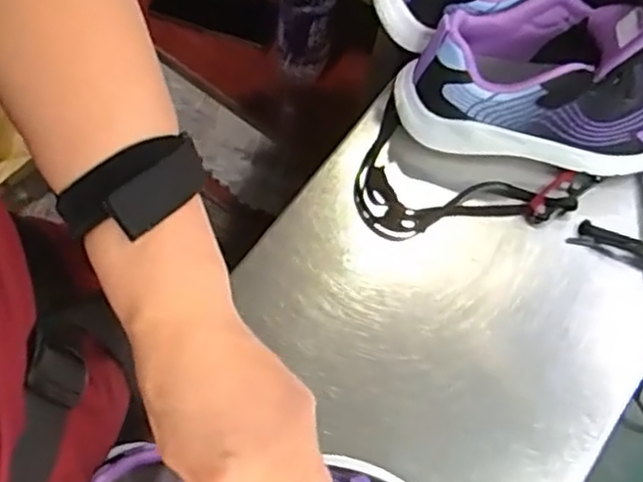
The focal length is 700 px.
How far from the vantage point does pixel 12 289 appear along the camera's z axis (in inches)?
11.39

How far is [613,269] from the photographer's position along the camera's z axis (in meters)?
0.520

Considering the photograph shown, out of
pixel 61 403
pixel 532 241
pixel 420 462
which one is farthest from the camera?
pixel 532 241

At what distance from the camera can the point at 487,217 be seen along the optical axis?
1.712ft

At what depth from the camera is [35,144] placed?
292mm

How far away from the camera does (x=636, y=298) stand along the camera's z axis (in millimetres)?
514

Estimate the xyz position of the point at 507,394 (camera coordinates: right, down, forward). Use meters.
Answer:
(0.124, 0.104, 0.474)

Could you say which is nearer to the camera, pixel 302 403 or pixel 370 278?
pixel 302 403

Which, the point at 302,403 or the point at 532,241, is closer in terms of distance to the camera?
the point at 302,403

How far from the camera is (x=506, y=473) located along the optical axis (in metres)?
0.453

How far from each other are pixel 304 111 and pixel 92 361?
60.1 cm

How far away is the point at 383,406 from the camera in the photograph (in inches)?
18.22

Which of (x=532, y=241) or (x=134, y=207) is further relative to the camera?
(x=532, y=241)

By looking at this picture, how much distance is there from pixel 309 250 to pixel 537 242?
16.8 cm

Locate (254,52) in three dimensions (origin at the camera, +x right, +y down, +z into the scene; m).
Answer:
(-0.088, -0.241, 0.901)

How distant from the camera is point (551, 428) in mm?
468

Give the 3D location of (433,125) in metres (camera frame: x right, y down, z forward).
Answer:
(0.080, -0.083, 0.513)

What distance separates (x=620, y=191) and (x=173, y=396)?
390 millimetres

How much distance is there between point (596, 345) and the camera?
19.63 inches

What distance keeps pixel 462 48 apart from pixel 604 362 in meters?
0.237

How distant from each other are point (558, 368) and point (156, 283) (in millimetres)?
313

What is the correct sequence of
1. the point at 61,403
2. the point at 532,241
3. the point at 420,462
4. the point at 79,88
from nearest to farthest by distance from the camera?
the point at 79,88
the point at 61,403
the point at 420,462
the point at 532,241

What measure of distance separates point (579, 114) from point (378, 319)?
0.643ft
